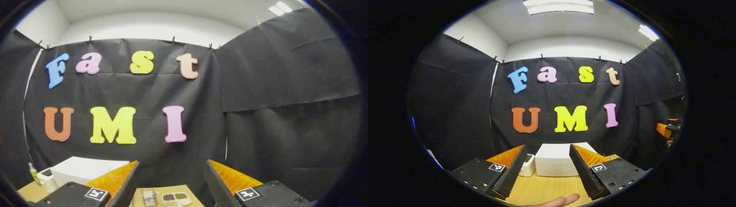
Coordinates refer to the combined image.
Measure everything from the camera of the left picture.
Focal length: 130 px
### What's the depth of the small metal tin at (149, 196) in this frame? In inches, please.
20.0 inches

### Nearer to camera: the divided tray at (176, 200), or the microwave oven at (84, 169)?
the microwave oven

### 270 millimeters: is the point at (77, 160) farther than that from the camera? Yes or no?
yes

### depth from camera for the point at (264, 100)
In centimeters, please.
72.1 centimeters

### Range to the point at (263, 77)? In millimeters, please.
734 millimeters

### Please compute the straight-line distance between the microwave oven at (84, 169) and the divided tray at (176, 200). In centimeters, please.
55.8 centimeters

